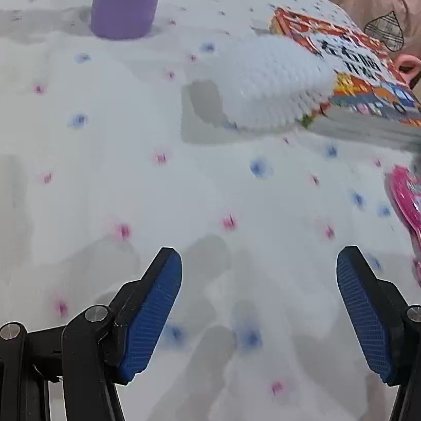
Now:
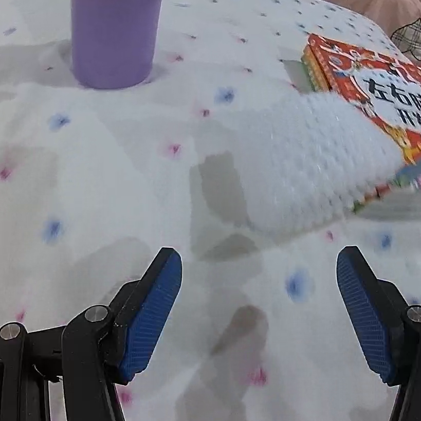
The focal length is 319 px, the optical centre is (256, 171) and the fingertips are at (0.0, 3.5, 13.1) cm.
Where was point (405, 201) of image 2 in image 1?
[348, 123]
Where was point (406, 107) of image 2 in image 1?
[353, 62]
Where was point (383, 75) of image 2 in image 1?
[336, 39]
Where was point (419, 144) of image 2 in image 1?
[361, 86]
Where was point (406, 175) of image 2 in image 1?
[345, 100]
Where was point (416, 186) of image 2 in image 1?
[354, 109]
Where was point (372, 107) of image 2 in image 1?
[322, 58]
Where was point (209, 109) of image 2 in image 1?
[196, 56]
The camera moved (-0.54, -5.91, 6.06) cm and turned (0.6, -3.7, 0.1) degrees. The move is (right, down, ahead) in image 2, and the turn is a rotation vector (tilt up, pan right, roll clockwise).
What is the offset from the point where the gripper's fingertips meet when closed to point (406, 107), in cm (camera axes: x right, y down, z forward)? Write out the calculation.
In image 1: (353, 62)
Lens distortion: too large to triangulate
Depth by eye ≈ 25.0 cm
Right of the camera ≈ 12.9 cm
Down from the camera ≈ -5.5 cm
From the fingertips = (right, down, depth) − fingertips = (12.9, -5.5, 25.0) − (0.0, 3.5, 13.1) = (12.9, -9.0, 11.9) cm
Between the fingers? no
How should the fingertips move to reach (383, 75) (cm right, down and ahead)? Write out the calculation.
In image 1: (336, 39)
Lens distortion: too large to triangulate
Depth by eye ≈ 27.2 cm
Right of the camera ≈ 11.9 cm
Down from the camera ≈ -9.0 cm
From the fingertips = (right, down, depth) − fingertips = (11.9, -9.0, 27.2) − (0.0, 3.5, 13.1) = (11.9, -12.5, 14.1) cm
Between the fingers? no
